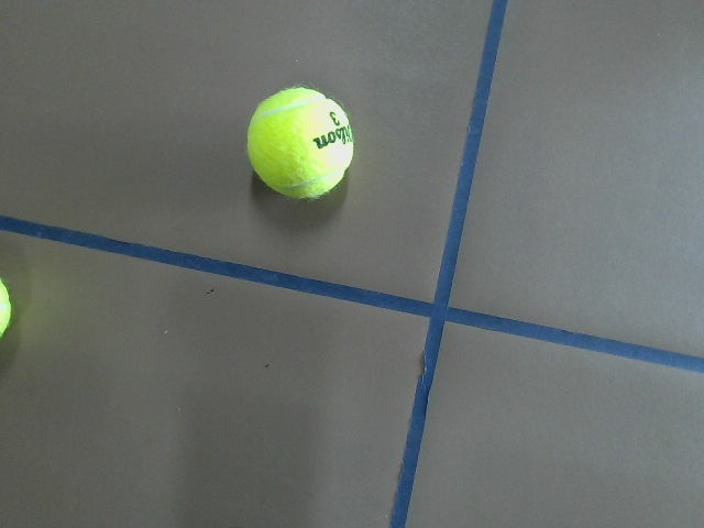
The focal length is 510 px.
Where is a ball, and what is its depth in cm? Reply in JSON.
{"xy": [299, 134], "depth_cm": 29.9}
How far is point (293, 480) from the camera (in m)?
0.349
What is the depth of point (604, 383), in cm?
35.0
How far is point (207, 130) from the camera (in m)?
0.367
